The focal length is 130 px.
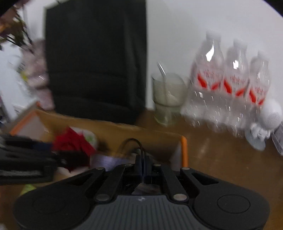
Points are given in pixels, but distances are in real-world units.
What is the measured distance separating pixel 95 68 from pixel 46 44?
0.566 ft

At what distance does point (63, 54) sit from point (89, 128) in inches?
7.36

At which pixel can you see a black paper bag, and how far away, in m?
(95, 61), 0.212 m

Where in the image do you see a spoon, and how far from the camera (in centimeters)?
[161,70], 29.5 centimeters

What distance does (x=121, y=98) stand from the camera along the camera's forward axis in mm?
241

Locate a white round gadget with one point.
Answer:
[270,116]

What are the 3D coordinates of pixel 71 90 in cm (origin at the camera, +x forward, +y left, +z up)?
(27.7, 17.3, 9.0)

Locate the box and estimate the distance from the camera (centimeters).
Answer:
[184,148], 16.4 centimeters

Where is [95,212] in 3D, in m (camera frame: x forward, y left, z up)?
(0.044, 0.019, -0.035)

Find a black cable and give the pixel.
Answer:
(140,144)

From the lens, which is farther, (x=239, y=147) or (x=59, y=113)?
(x=59, y=113)

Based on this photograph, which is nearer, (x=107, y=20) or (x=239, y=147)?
(x=107, y=20)

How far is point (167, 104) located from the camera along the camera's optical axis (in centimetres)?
27.2

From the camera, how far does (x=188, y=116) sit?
1.043 ft

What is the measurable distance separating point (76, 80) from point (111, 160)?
0.630 ft

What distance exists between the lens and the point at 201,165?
0.225 m

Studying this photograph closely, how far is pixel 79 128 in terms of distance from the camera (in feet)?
0.740

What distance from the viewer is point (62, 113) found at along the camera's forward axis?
333mm

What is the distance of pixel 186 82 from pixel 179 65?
4.5cm

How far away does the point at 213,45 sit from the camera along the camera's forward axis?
0.193 m

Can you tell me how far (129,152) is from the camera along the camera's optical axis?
212 mm

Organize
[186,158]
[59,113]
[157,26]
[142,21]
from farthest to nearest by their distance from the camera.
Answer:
[59,113] > [157,26] > [142,21] > [186,158]
